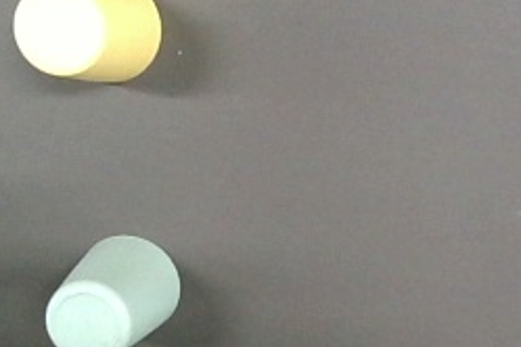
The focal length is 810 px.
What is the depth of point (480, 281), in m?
0.600
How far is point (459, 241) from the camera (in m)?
0.594
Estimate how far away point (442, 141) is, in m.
0.580
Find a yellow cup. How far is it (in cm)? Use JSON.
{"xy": [91, 26], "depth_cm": 48.8}
